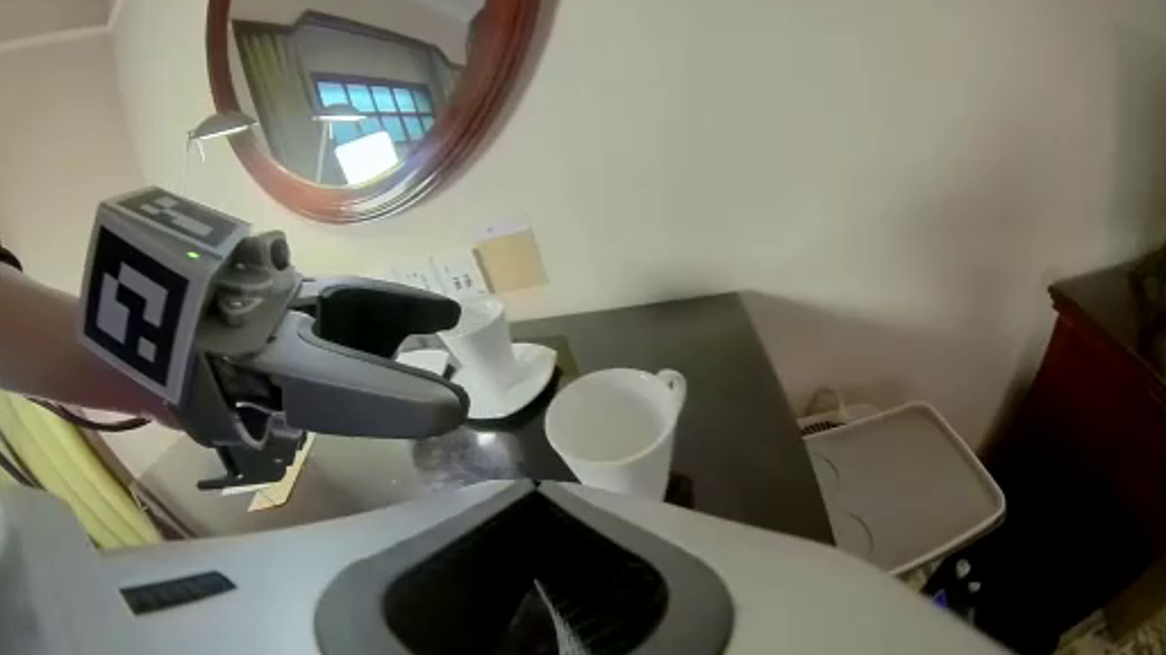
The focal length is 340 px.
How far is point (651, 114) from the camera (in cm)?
39.6
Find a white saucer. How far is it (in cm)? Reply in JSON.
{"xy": [535, 360], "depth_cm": 44.0}
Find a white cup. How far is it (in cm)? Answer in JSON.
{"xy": [478, 340], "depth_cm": 36.5}
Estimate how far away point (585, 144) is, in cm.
43.9
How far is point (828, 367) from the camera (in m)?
0.467
